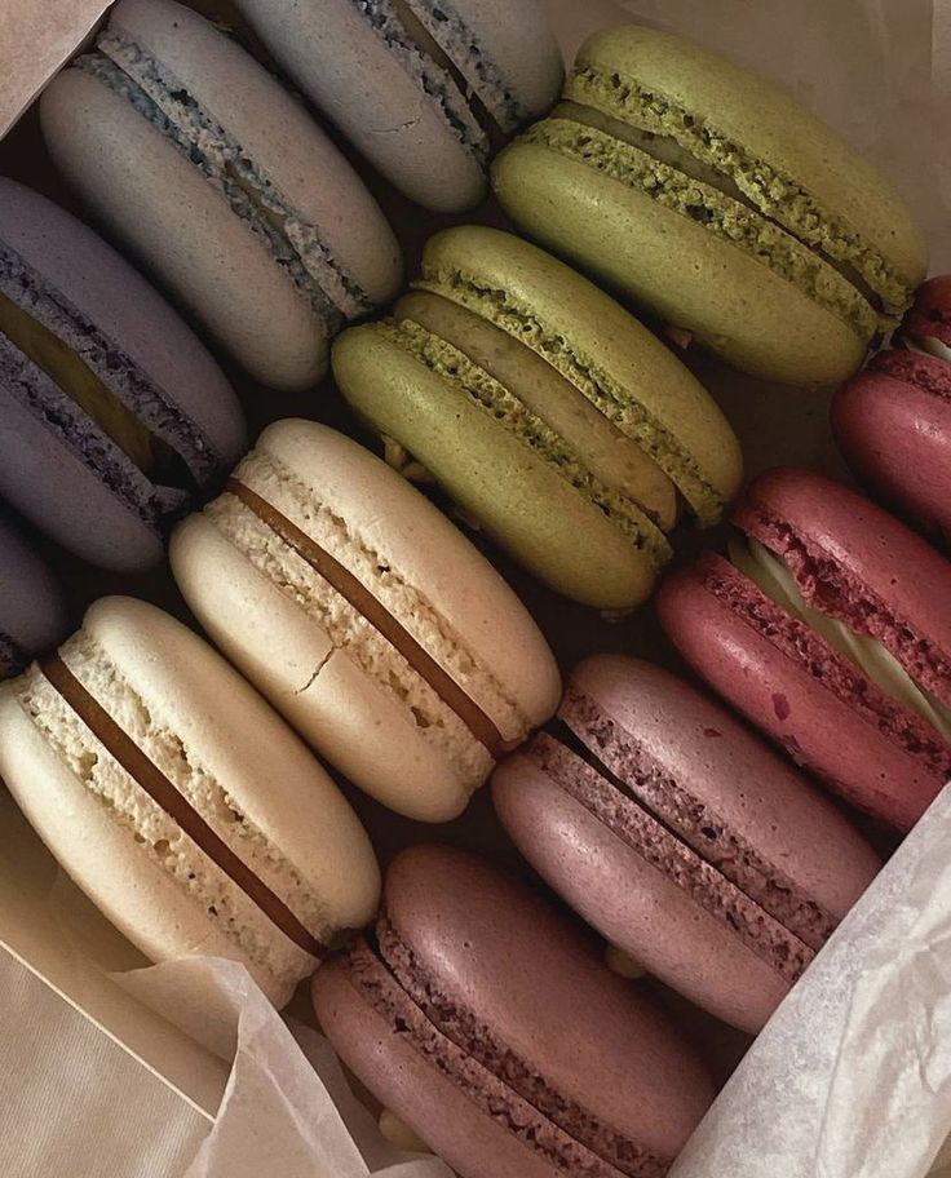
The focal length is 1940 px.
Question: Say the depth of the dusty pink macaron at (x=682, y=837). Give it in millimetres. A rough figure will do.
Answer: 220 mm

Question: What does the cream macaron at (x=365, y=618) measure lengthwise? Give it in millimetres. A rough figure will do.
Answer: 44 mm

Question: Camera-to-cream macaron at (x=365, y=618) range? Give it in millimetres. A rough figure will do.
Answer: 218 mm

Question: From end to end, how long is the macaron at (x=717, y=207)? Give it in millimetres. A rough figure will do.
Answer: 46 mm

